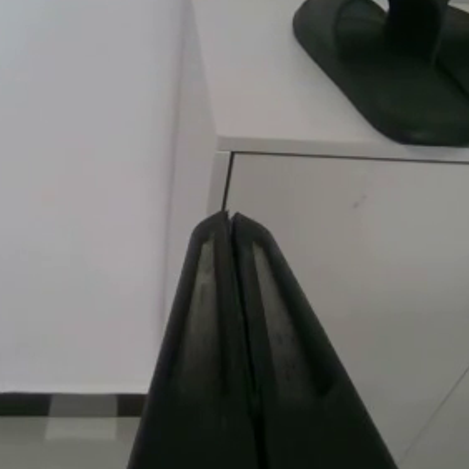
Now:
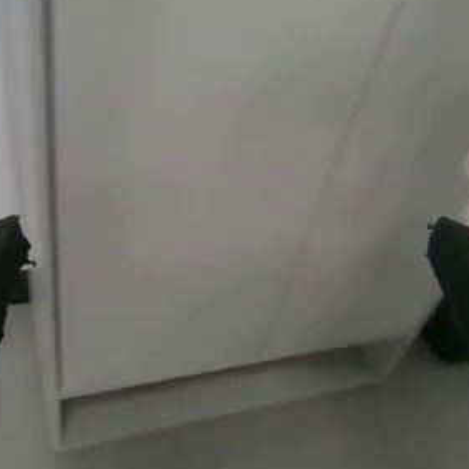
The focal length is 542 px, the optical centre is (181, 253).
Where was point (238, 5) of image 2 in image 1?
[354, 363]
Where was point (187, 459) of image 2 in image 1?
out of view
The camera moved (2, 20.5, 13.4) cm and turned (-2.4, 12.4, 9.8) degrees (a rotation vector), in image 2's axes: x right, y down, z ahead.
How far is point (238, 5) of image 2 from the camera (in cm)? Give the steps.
Match in image 1: (354, 363)
Lens distortion: small
With the camera's turn undone = (354, 363) rotated by (2.4, -12.4, -9.8) degrees = (244, 315)
Parallax in y = 315 - 5 = 310 px
Pixels from centre = 315 - 253 = 62 px
Depth = (focal length * move down - pixels from centre * move ahead) / parallax = (542 * 20.5 - 62 * 13.4) / 310 = (11111 - 830.8) / 310 = 10280.2 / 310 = 33.2 cm
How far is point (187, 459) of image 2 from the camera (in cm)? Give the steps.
Match in image 1: out of view, so can't triangulate
Estimated depth ≈ 68.3 cm
